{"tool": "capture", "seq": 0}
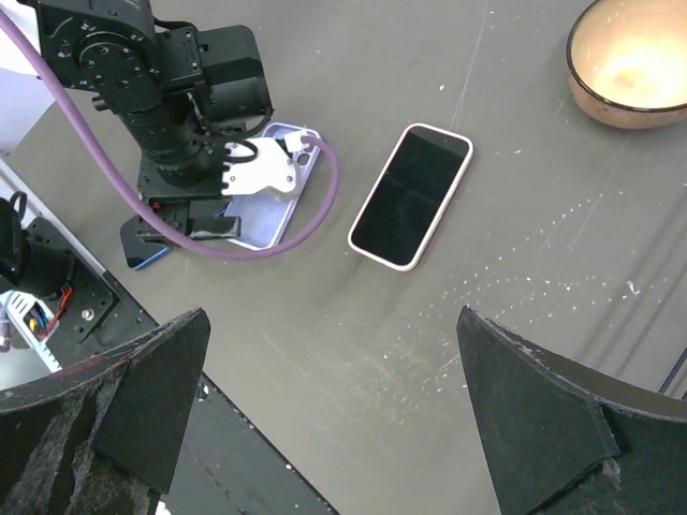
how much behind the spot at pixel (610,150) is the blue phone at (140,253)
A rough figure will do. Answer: about 11 centimeters
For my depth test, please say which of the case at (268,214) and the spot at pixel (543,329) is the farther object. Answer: the case at (268,214)
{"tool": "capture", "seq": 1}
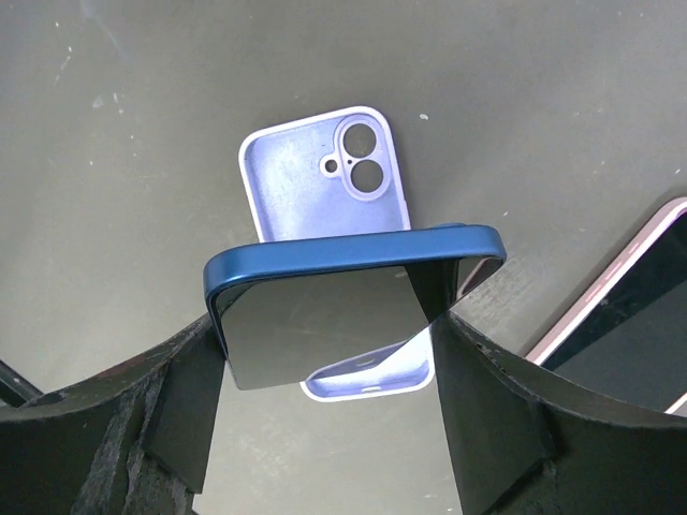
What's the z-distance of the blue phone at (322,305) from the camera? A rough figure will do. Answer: about 11 centimeters
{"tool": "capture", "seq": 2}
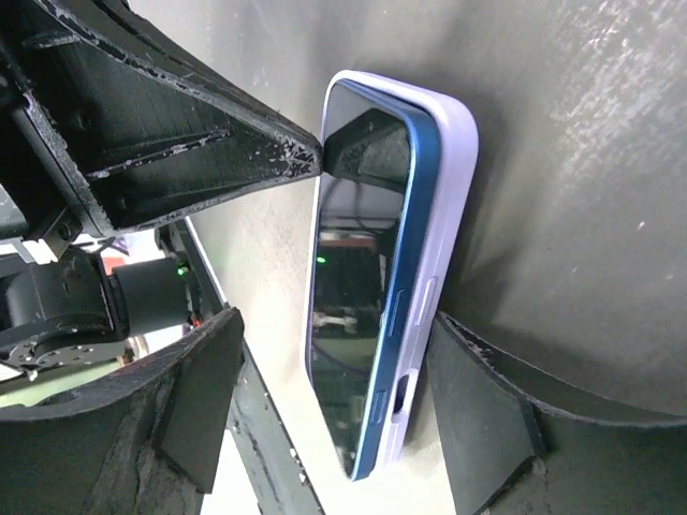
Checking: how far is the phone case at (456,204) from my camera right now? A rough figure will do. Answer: about 11 centimeters
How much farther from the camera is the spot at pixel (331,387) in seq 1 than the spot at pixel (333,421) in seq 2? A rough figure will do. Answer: 7 centimeters
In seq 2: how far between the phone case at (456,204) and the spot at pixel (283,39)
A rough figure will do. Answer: about 13 centimeters
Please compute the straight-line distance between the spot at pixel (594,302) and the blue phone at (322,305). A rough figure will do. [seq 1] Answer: about 17 centimeters
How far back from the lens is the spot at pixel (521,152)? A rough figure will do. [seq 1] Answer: about 20 centimeters
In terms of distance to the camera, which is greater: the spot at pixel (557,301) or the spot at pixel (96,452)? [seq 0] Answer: the spot at pixel (557,301)
